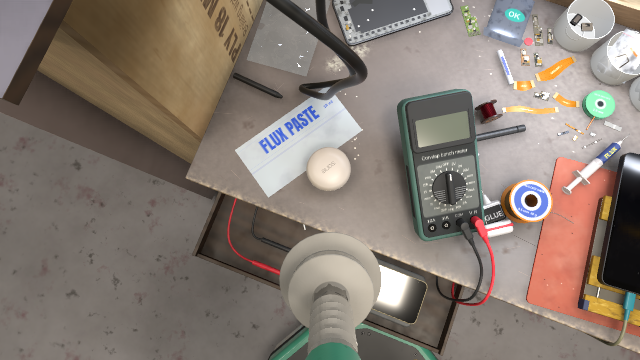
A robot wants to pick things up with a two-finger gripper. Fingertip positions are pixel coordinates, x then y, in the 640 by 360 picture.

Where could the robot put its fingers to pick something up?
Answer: [[571, 89], [623, 122]]

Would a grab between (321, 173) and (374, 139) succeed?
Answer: No

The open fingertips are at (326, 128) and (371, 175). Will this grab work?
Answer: No

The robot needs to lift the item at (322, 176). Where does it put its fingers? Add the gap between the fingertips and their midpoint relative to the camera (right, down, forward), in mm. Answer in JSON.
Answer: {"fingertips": [[299, 171], [357, 169]], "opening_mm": 74, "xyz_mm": [11, -12, 536]}

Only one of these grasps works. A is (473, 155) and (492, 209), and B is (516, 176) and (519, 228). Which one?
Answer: B

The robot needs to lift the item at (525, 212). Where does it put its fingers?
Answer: [[514, 175], [532, 230]]

